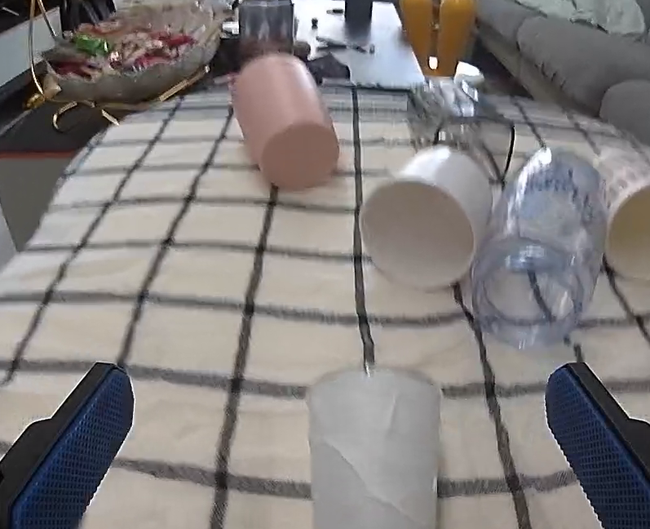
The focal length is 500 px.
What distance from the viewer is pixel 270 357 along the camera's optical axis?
0.241 m

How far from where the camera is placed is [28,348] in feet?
0.759

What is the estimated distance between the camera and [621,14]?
1.584m

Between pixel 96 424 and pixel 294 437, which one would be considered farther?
pixel 294 437

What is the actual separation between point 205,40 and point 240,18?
0.141 metres

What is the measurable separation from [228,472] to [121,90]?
563 mm

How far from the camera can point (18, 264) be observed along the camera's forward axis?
0.283 meters

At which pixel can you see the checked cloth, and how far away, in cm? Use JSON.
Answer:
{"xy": [199, 291], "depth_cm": 27.4}

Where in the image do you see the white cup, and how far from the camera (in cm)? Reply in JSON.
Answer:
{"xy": [423, 218], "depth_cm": 26.0}

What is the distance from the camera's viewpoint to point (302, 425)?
0.689 feet

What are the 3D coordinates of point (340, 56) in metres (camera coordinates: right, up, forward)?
(0.030, 0.424, 0.963)

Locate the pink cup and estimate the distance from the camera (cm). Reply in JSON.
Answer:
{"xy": [286, 132], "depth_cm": 32.9}

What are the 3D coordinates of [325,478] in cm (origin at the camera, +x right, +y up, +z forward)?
(0.0, -6.9, 15.1)

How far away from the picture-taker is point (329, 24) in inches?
49.17

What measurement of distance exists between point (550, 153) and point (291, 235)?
172 millimetres

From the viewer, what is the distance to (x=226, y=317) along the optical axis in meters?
0.260

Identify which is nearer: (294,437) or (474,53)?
(294,437)

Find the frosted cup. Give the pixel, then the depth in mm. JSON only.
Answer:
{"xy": [374, 475], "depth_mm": 146}

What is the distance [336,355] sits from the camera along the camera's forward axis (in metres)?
0.243

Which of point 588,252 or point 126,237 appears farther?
point 126,237

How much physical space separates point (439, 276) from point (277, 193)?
143 mm
